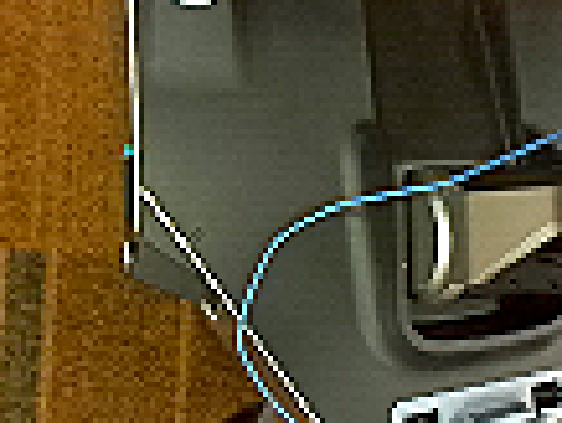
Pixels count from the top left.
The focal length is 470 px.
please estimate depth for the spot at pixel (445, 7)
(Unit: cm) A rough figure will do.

55 centimetres

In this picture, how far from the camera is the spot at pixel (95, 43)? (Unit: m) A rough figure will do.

0.70 metres

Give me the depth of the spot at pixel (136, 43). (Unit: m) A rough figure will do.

0.44 metres

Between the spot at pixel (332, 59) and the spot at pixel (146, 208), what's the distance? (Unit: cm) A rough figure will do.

23 centimetres

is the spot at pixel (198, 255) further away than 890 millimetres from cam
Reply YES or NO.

NO

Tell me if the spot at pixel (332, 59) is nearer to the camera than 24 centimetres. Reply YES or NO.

NO

